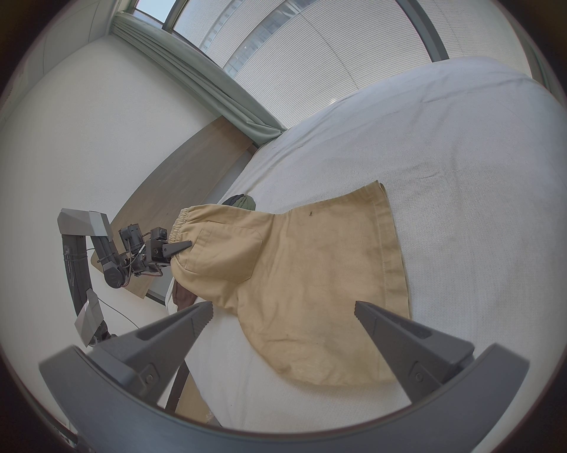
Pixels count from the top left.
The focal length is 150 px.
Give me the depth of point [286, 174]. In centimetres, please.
It's about 50.9 cm away.
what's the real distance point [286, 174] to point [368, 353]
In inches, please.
Close to 20.0 in.
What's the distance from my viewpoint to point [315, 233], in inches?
About 9.9 in from the camera.
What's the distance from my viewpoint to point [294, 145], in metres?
Roughly 0.660 m from the viewpoint.
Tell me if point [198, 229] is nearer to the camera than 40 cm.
yes
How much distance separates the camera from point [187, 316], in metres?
About 0.064 m.
